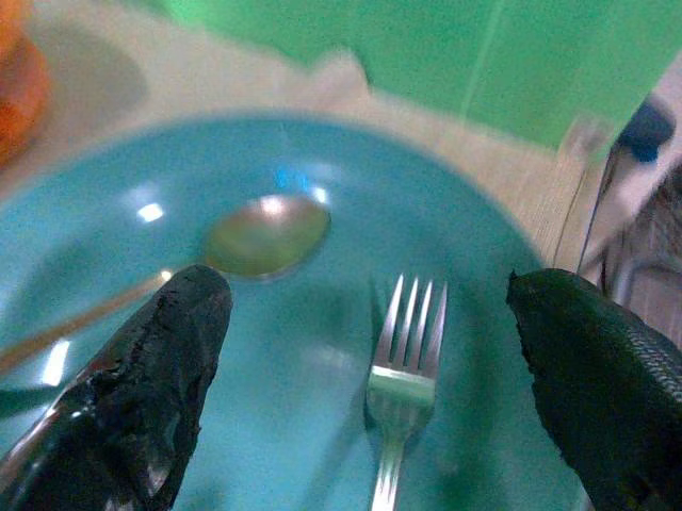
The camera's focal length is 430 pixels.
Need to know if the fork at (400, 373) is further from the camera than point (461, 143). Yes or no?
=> no
